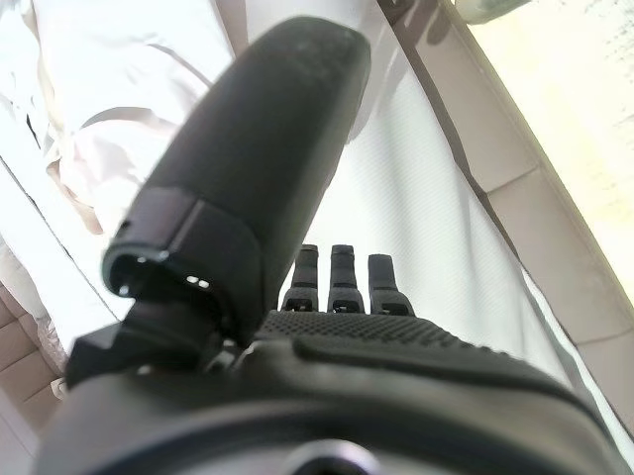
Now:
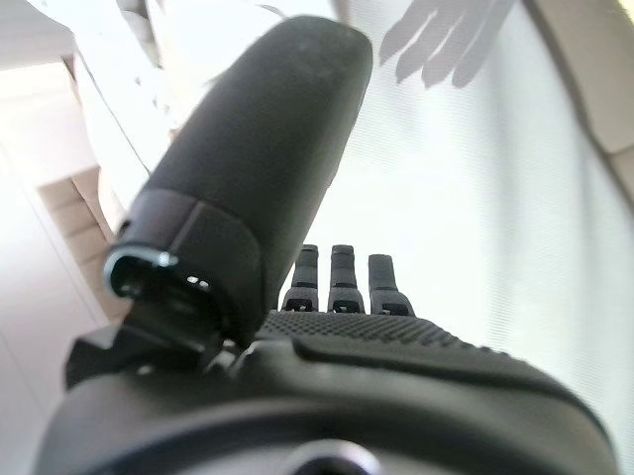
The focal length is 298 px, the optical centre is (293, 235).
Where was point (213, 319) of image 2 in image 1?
on the gripper
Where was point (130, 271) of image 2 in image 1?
on the gripper
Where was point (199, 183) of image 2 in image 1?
on the gripper
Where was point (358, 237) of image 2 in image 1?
hidden
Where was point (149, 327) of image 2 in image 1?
on the gripper
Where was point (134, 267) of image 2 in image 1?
on the gripper
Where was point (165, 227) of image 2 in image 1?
on the gripper
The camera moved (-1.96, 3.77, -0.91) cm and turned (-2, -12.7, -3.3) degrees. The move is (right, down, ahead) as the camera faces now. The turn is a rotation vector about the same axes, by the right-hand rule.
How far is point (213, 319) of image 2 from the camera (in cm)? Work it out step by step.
Match in image 1: it moves with the camera, so can't triangulate
Depth ≈ 5.4 cm
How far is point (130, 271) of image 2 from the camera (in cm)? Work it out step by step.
Match in image 1: it moves with the camera, so can't triangulate
Depth ≈ 5.2 cm
